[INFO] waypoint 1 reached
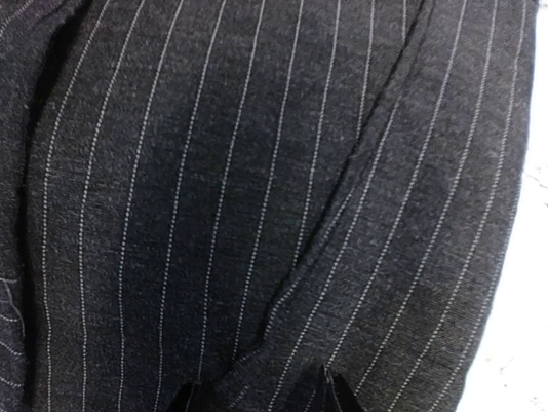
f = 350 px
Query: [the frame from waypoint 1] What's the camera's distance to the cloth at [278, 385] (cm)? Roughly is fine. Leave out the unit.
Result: 10
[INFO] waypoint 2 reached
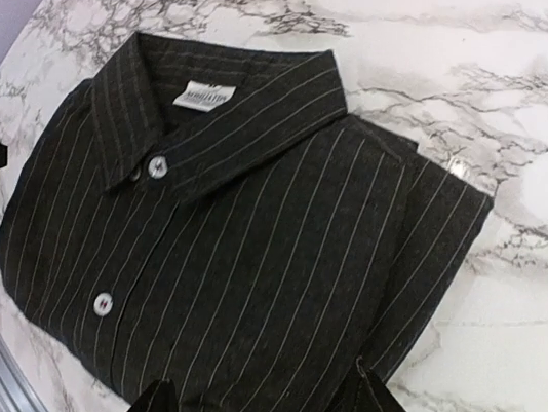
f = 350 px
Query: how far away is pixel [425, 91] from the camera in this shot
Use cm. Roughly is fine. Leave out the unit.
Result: 19
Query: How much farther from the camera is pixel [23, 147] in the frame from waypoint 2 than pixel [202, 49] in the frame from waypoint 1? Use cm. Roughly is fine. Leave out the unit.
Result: 22
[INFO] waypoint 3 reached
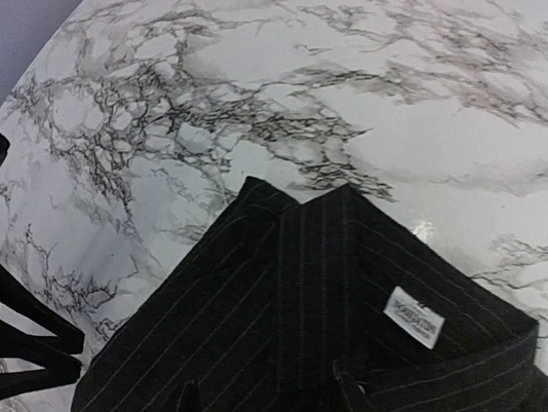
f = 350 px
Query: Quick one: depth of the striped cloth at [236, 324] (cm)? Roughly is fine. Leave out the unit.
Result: 18
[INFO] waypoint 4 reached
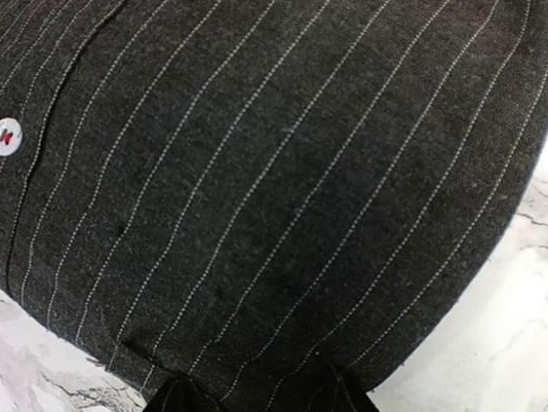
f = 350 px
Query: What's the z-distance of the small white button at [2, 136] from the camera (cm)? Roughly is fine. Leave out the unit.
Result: 10
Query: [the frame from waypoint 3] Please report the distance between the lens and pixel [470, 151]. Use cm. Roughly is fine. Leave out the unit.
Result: 23
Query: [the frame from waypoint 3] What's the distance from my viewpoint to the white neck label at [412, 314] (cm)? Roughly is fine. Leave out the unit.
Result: 17
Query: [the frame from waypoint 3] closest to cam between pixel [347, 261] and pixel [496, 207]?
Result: pixel [347, 261]
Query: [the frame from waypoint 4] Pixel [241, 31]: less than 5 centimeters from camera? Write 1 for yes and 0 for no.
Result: 0
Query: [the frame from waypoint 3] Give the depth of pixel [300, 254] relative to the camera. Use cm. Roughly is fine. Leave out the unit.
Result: 18
